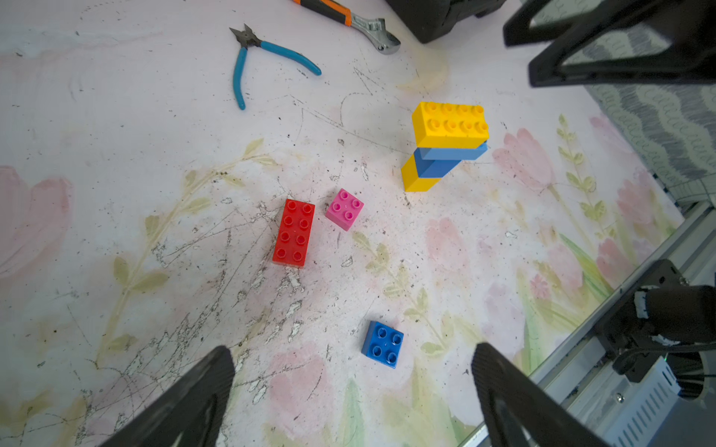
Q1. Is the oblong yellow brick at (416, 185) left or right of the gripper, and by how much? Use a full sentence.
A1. The horizontal offset in the image from the tool tip to the oblong yellow brick at (416, 185) is 78 millimeters to the right.

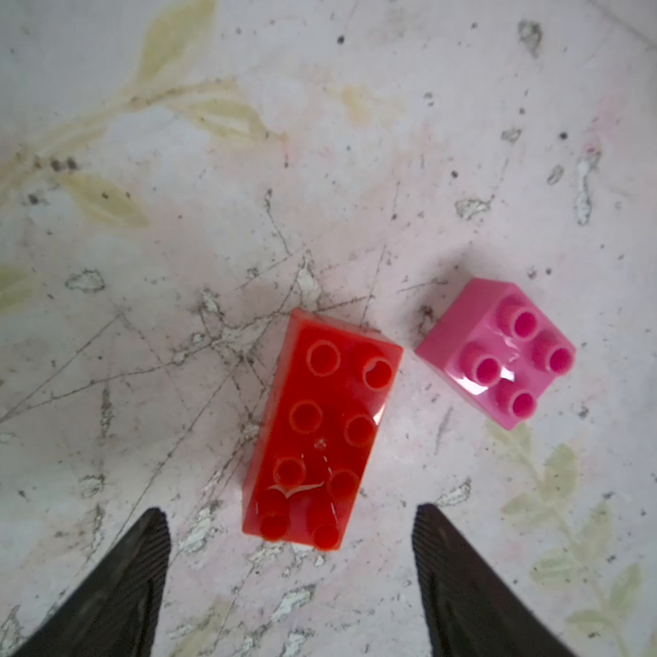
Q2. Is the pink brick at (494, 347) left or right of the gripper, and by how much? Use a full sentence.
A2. The horizontal offset in the image from the tool tip to the pink brick at (494, 347) is 60 millimeters to the right.

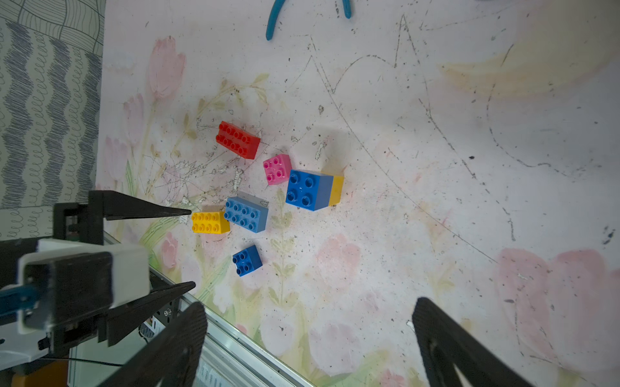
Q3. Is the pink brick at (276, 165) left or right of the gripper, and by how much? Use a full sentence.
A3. The horizontal offset in the image from the tool tip to the pink brick at (276, 165) is 42 millimeters to the left.

